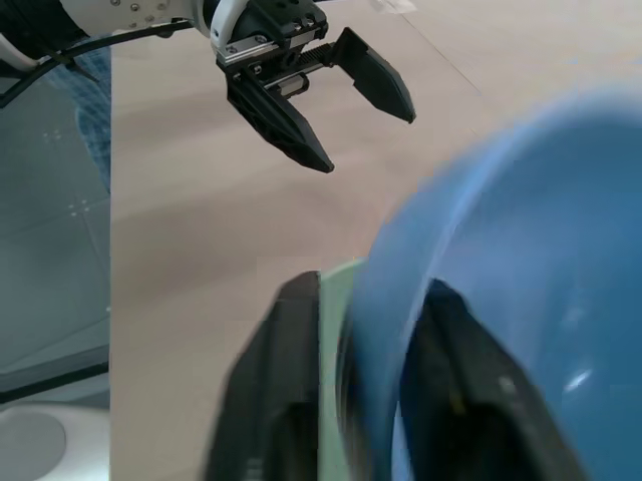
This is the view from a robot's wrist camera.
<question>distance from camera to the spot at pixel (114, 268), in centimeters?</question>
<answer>The camera sees the spot at pixel (114, 268) at a depth of 29.5 cm.</answer>
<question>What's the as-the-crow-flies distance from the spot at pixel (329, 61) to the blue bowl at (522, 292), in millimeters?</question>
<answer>The vector from the spot at pixel (329, 61) to the blue bowl at (522, 292) has a length of 206 mm.</answer>
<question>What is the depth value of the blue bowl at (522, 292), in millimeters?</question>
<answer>The camera sees the blue bowl at (522, 292) at a depth of 129 mm.</answer>
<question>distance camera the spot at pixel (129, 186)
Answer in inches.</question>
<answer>The depth of the spot at pixel (129, 186) is 13.7 in.</answer>
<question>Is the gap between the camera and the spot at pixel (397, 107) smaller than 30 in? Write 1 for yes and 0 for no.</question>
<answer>1</answer>
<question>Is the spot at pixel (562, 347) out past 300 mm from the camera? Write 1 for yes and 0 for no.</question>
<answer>0</answer>
